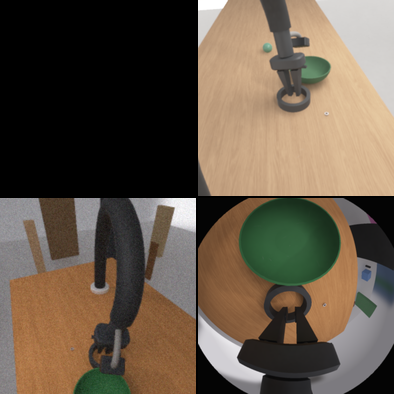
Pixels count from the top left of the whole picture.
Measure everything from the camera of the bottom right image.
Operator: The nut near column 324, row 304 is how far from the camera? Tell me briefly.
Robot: It's roughly 17.9 centimetres from the lens.
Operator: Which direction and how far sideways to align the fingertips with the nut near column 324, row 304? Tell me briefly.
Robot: My estimate is 8.9 centimetres to the right.
